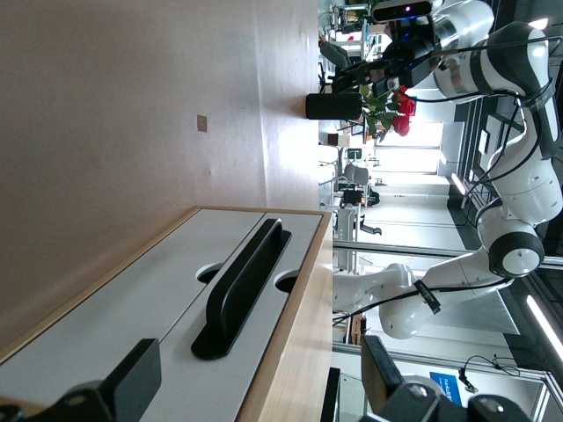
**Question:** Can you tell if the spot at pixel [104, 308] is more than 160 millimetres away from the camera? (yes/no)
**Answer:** yes

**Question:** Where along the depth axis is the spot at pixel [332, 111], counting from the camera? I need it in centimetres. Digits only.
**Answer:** 116.2

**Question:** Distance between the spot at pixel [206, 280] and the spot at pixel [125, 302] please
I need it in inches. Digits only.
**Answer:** 3.0

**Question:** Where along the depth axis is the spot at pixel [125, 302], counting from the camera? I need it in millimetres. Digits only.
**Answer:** 304

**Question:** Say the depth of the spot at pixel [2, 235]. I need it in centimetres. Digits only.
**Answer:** 24.9

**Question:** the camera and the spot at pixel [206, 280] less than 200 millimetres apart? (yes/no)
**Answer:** no

